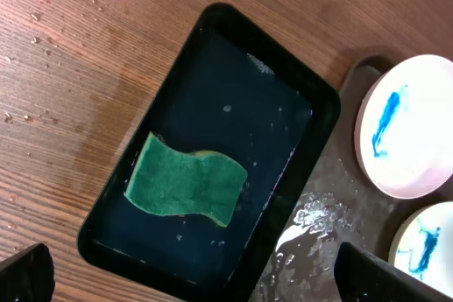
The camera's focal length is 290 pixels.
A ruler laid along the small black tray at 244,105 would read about 0.297 meters.
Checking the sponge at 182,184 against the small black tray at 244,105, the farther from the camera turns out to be the small black tray.
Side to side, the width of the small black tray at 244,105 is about 0.190 meters.
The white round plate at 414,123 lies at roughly 0.390 meters from the camera.
